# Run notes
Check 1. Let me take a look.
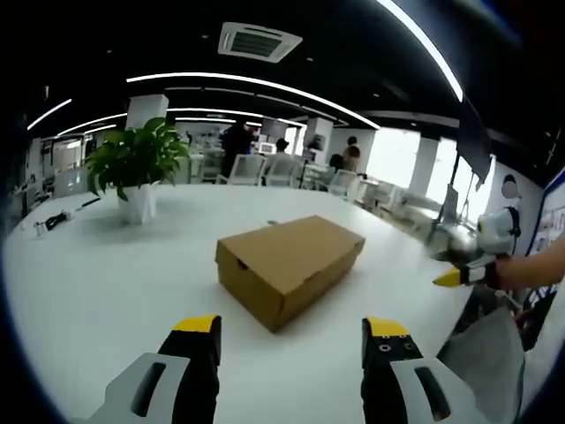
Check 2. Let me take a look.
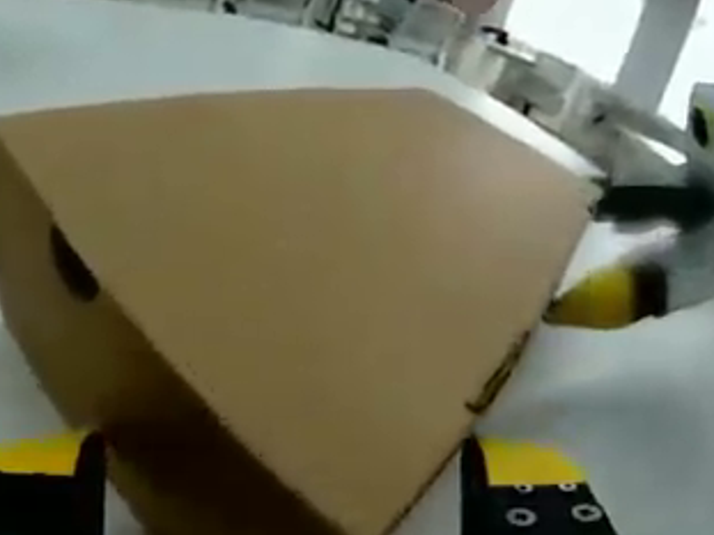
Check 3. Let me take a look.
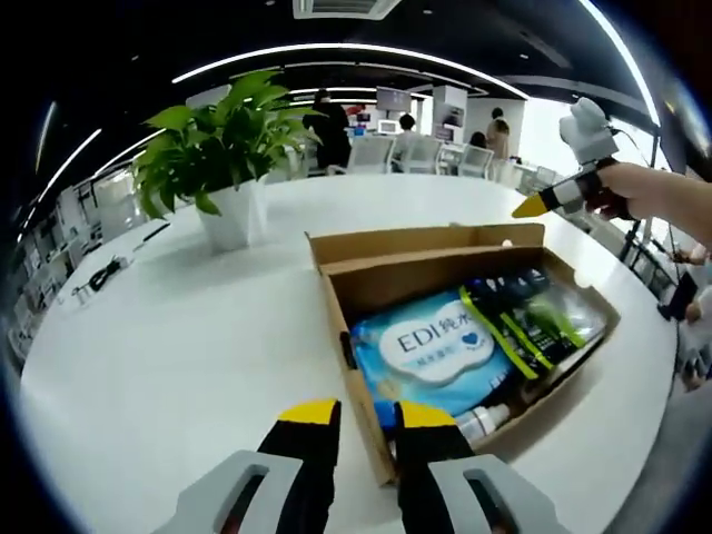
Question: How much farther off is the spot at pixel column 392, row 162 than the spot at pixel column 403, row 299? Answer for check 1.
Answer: Roughly 3.932 m.

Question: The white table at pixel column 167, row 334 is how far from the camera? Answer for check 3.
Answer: It's 0.237 m away.

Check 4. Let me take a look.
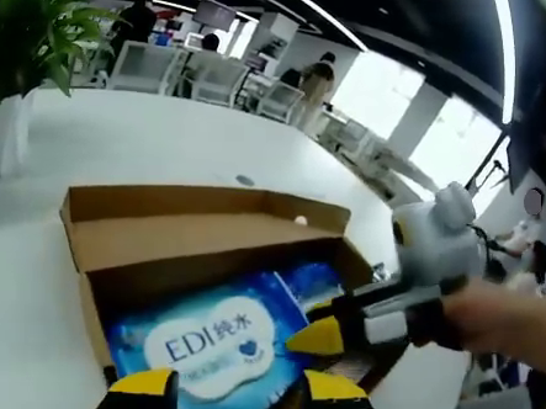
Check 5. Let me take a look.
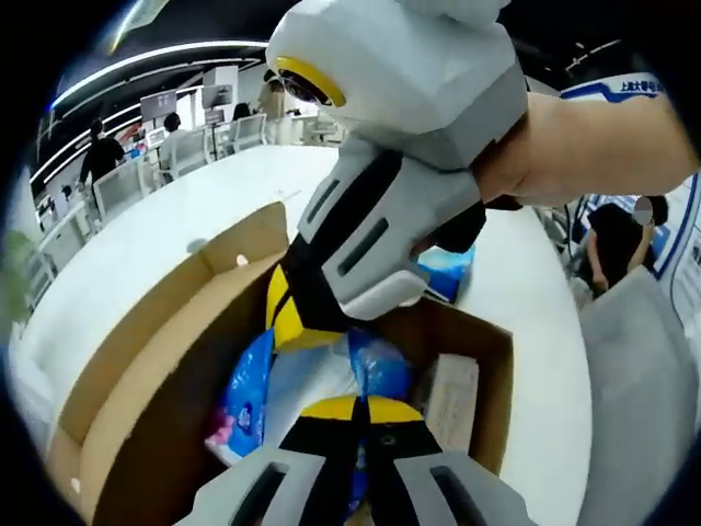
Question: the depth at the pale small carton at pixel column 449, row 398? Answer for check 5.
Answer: 0.110 m from the camera.

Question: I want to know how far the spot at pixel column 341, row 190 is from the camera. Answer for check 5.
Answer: The spot at pixel column 341, row 190 sits about 0.103 m away.

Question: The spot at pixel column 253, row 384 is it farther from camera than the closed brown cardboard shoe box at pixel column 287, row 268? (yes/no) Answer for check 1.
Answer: no

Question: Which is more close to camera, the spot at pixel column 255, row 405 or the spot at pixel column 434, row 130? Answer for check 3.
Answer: Looks like the spot at pixel column 255, row 405.

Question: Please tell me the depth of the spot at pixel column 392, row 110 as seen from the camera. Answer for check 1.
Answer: Roughly 3.109 m from the viewpoint.

